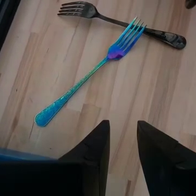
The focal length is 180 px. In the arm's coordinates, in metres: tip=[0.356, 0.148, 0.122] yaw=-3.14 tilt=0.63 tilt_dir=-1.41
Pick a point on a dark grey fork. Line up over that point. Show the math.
Dark grey fork: at (121, 23)
Where the gripper would land: (131, 140)
Offset right in the picture ~ -0.009 m
Offset up in the picture ~ 0.172 m
Picture right, in the arm's axes = (cos(yaw), sin(yaw)) = (cos(-3.14), sin(-3.14)) = (-1.000, -0.002)
Picture up, in the arm's axes = (-sin(yaw), cos(yaw)) = (0.002, -1.000)
Move = offset right * picture right + offset up * picture up = -0.009 * (-1.000, -0.002) + 0.172 * (0.002, -1.000) = (0.009, -0.172) m
Goal = tip + move = (0.356, 0.148) + (0.009, -0.172) = (0.365, -0.024) m
Length of the move = sqrt(0.009**2 + (-0.172)**2) = 0.172 m
Lined up already (within 0.02 m)? 0.172 >= 0.02, so no
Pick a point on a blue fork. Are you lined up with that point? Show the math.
Blue fork: at (91, 73)
Where the gripper would land: (131, 140)
Offset right in the picture ~ -0.054 m
Offset up in the picture ~ 0.094 m
Picture right, in the arm's axes = (cos(yaw), sin(yaw)) = (cos(-3.14), sin(-3.14)) = (-1.000, -0.002)
Picture up, in the arm's axes = (-sin(yaw), cos(yaw)) = (0.002, -1.000)
Move = offset right * picture right + offset up * picture up = -0.054 * (-1.000, -0.002) + 0.094 * (0.002, -1.000) = (0.054, -0.094) m
Goal = tip + move = (0.356, 0.148) + (0.054, -0.094) = (0.410, 0.054) m
Length of the move = sqrt(0.054**2 + (-0.094)**2) = 0.108 m
Lined up (within 0.02 m)? 0.108 >= 0.02, so no
